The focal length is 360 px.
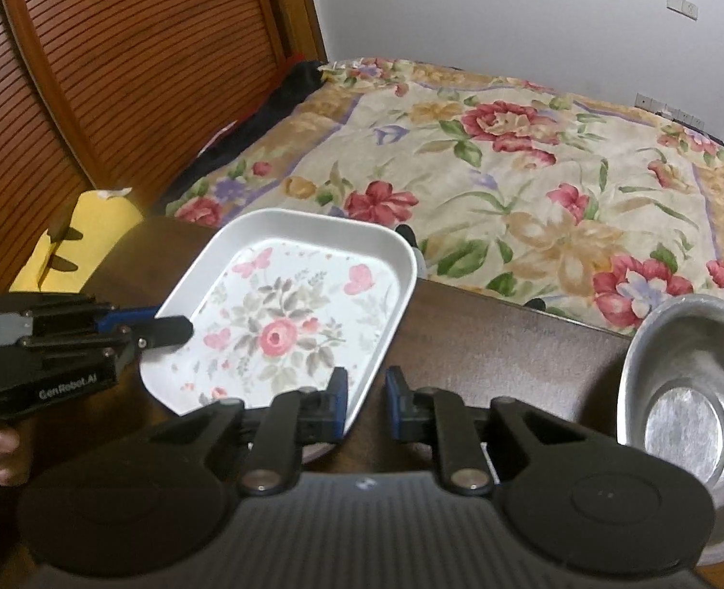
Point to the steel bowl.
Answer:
(688,409)

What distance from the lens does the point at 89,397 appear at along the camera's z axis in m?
0.198

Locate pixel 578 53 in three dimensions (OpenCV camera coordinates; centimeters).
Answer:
(101.4, -113.6, 114.4)

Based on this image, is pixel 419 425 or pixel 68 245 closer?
pixel 419 425

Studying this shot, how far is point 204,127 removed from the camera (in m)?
0.812

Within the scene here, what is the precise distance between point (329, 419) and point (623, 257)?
624 mm

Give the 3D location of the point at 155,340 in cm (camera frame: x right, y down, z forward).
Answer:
(-12.2, 2.7, 18.3)

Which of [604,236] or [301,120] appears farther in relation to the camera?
[301,120]

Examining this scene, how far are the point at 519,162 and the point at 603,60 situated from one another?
1.223m

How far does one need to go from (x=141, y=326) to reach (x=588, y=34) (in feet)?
6.193

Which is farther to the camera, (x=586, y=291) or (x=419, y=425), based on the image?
(x=586, y=291)

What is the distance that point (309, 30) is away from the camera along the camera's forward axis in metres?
1.573

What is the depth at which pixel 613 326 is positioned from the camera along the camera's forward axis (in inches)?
16.86

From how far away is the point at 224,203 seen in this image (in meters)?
0.678

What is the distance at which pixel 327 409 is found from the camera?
0.097 meters

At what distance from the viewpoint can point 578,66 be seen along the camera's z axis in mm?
1199

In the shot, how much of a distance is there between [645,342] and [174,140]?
0.955 meters

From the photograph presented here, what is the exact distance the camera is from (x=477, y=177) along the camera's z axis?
65.4 centimetres
